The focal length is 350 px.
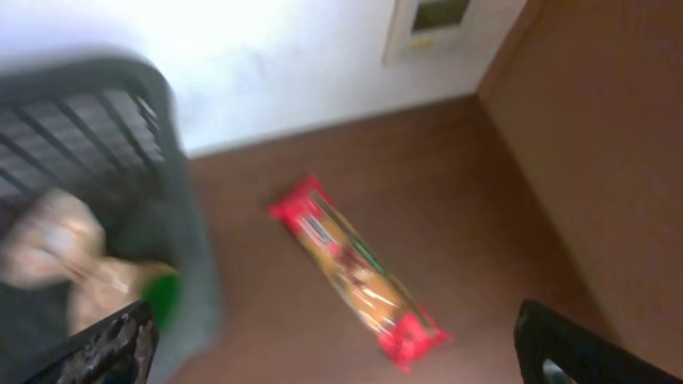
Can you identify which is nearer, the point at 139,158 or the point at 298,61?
the point at 139,158

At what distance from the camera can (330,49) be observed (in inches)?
19.02

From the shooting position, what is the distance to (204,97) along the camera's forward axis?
19.36 inches

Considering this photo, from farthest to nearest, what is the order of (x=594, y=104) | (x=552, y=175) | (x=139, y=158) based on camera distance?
1. (x=552, y=175)
2. (x=594, y=104)
3. (x=139, y=158)

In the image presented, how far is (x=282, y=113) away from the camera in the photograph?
0.58 m

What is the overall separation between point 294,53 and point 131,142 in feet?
0.77

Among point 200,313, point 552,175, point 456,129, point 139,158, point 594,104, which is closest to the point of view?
point 200,313

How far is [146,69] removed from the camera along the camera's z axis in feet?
1.10

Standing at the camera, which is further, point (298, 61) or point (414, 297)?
point (414, 297)

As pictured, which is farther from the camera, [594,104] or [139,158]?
[594,104]

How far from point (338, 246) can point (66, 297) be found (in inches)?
14.90

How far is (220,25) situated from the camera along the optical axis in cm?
40.0

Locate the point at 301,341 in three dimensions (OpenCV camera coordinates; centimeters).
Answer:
(-5.2, 21.4, 48.9)

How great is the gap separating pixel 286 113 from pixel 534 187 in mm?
460

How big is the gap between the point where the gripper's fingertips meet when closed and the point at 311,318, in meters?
0.44

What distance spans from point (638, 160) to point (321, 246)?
0.43 m

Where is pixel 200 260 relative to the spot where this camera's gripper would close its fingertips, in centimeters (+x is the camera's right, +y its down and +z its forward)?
(-10.2, 1.7, 16.0)

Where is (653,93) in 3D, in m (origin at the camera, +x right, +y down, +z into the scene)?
(0.371, -0.115, 0.404)

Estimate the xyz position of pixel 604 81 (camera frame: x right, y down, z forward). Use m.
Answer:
(0.353, -0.145, 0.454)

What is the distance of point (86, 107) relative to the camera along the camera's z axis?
0.35m

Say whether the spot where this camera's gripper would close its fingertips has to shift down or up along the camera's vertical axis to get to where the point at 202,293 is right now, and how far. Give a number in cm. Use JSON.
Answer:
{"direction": "down", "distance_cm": 3.9}

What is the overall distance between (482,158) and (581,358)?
623 mm

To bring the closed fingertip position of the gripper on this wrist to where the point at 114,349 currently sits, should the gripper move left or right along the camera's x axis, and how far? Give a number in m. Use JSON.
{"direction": "left", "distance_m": 0.050}

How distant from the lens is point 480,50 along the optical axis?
1.931 feet

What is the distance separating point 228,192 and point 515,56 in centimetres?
54.1

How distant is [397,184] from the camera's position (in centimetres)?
60.8

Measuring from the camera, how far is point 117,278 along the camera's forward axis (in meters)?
0.43
